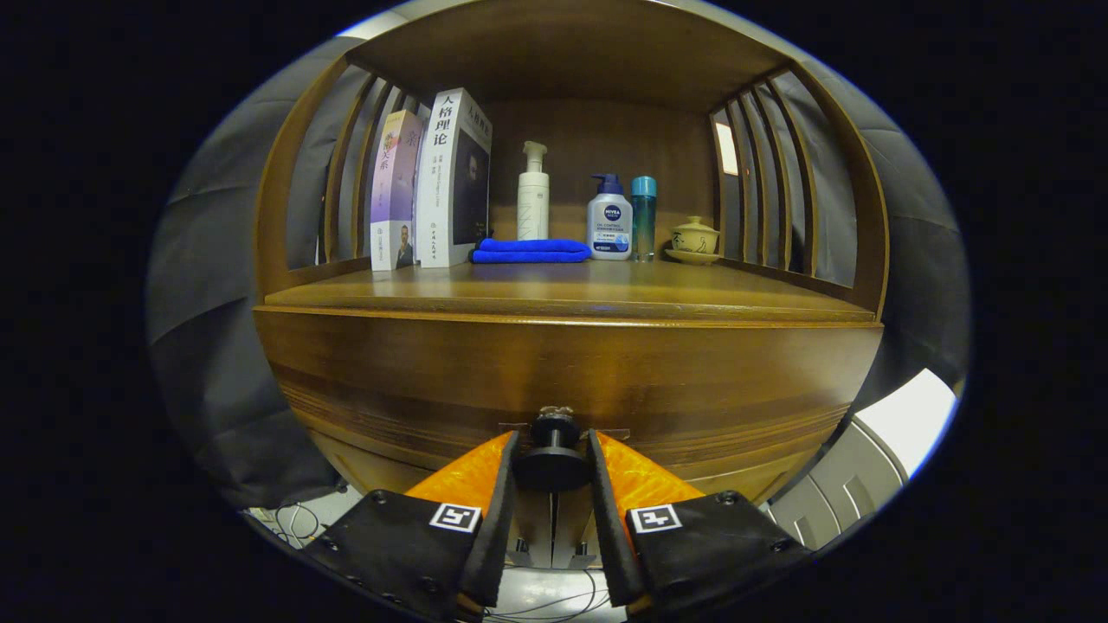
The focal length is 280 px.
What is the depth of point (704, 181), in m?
0.407
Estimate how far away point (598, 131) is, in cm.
38.7
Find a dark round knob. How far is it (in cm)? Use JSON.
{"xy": [554, 465], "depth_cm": 11.3}
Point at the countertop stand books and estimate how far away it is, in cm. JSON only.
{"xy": [434, 187], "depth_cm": 24.5}
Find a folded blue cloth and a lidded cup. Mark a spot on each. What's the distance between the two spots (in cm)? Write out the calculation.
Folded blue cloth: pixel (531, 251), depth ~ 31.4 cm
Lidded cup: pixel (694, 240), depth ~ 36.1 cm
Gap across the image ~ 23.1 cm
Depth gap = 36.1 - 31.4 = 4.7 cm
Total distance = sqrt(gap across the image**2 + depth gap**2) = sqrt(23.1**2 + 4.7**2) = 23.6 cm
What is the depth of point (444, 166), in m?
0.237
